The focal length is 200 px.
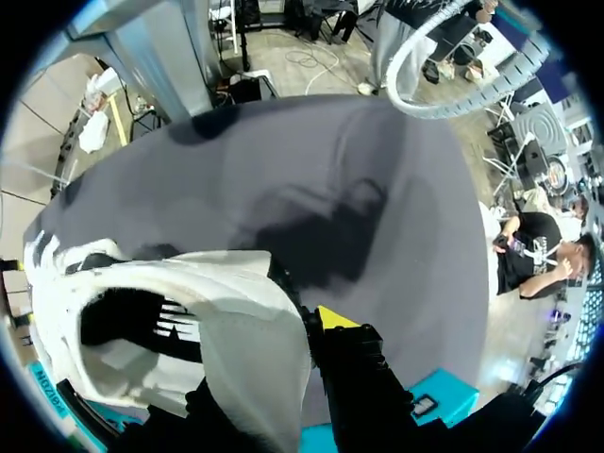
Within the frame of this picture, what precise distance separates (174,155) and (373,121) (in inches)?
15.01

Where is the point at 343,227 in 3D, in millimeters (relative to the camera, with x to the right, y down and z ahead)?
(67, -5, 305)

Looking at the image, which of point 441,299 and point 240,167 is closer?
point 240,167

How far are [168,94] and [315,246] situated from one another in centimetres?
65.3

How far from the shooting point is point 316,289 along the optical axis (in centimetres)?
29.0

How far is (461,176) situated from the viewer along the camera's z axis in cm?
36.3

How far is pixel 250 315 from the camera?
2.64 inches

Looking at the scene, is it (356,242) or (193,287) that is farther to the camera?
(356,242)

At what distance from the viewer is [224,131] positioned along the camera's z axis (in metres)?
0.29

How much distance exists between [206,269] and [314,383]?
0.32 m

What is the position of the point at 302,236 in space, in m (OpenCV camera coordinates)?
(0.003, 0.008, 0.295)

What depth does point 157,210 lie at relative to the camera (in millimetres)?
268

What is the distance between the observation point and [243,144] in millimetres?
298

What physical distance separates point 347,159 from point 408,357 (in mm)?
398

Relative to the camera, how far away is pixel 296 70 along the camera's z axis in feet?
3.90

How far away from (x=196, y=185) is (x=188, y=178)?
0.02 m

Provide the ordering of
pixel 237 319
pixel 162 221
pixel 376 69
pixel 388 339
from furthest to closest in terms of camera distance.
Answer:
pixel 376 69 > pixel 388 339 > pixel 162 221 > pixel 237 319

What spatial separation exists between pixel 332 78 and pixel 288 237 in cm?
155.2

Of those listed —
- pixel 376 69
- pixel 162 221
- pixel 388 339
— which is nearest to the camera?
pixel 162 221

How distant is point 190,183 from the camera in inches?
11.03

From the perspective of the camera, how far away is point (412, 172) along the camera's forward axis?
0.34 metres

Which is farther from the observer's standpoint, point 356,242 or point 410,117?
point 410,117

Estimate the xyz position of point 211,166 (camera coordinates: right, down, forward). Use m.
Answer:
(-0.143, -0.104, 0.288)
